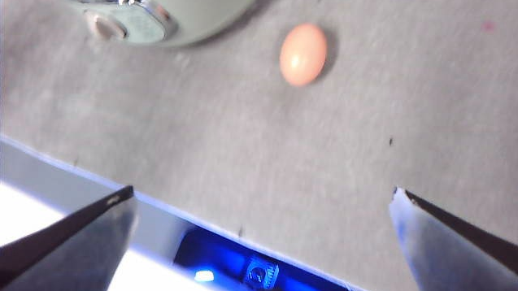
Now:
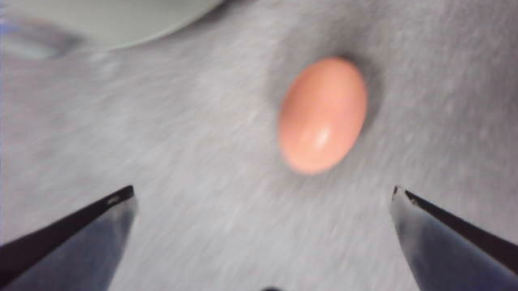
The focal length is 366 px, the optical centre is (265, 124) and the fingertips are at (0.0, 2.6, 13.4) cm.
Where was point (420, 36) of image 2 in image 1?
[352, 14]
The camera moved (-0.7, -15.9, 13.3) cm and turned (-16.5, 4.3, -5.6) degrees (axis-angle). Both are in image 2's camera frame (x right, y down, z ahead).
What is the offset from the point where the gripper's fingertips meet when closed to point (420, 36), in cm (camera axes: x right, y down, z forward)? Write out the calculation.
Match in image 1: (352, 14)
Lens distortion: small
Corrected for the turn = (352, 14) rotated by (16.5, -4.3, 5.6) degrees = (350, -103)
Disparity in y = -103 − 36 = -139 px
Pixels from centre = -103 − 124 = -227 px
Depth = (focal length × move down − pixels from centre × move ahead) / disparity = (366 × (-15.9) − (-227) × 13.3) / (-139) = (-5819.4 − (-3019.1)) / (-139) = -2800.3 / (-139) = 20.1 cm
Right of the camera = (x − centre x) × depth / focal length = (420 − 265) × 20.1 / 366 = 8.5 cm
Down from the camera = (y − centre y) × depth / focal length = (36 − 124) × 20.1 / 366 = -4.8 cm
Offset = (right, down, depth) − fingertips = (8.5, -4.8, 20.1) − (0.0, 2.6, 13.4) = (8.5, -7.4, 6.7) cm
Is that point where the fingertips would close? no
